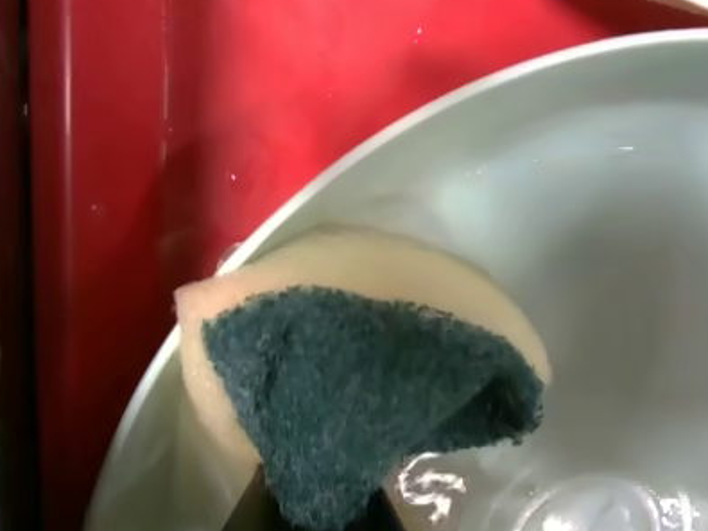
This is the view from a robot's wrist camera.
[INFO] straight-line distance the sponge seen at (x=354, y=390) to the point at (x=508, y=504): 5.8 centimeters
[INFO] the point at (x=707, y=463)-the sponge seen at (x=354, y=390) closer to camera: The sponge seen at (x=354, y=390)
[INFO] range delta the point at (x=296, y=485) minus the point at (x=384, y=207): -2.3 centimeters
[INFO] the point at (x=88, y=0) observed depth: 7.7 centimeters
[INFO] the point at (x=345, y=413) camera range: 7.3 centimeters
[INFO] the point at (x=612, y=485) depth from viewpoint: 11.5 centimeters
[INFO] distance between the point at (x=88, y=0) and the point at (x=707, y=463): 13.7 centimeters
